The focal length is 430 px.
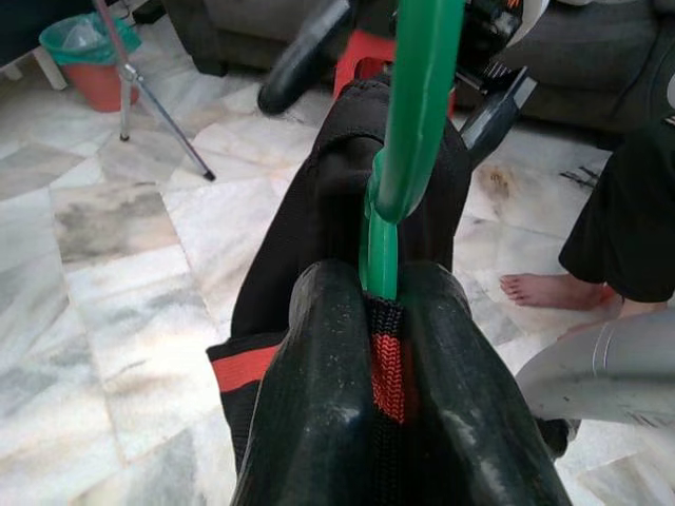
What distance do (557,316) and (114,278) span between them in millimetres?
1058

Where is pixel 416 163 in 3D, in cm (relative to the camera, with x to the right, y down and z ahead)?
(1.1, -1.3, 6.1)

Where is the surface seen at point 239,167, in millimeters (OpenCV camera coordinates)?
(-299, -256, 1257)

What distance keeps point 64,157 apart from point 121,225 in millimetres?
341

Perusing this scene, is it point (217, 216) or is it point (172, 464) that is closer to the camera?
point (172, 464)

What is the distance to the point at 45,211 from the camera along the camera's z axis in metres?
1.11

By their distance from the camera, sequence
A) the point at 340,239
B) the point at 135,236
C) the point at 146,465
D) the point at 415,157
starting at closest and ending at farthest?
the point at 415,157, the point at 340,239, the point at 146,465, the point at 135,236

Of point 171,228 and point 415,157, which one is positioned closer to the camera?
point 415,157

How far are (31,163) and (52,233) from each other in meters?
0.29

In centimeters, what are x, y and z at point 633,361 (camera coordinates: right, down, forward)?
(22.7, 8.3, 33.0)

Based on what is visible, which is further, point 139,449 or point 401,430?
point 139,449

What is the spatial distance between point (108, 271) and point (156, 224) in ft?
0.56

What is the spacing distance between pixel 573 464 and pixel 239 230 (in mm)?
917

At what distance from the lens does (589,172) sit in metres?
1.32

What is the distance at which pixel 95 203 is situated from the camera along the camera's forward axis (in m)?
1.14

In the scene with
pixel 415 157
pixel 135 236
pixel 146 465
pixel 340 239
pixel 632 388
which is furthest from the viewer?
pixel 135 236

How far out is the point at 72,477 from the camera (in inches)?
30.66

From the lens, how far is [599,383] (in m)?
0.36

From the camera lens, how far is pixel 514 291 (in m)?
1.02

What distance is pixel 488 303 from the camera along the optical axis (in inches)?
40.51

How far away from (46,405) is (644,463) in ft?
3.96

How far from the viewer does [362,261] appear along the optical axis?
8.5cm

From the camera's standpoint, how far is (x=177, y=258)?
1.05 m
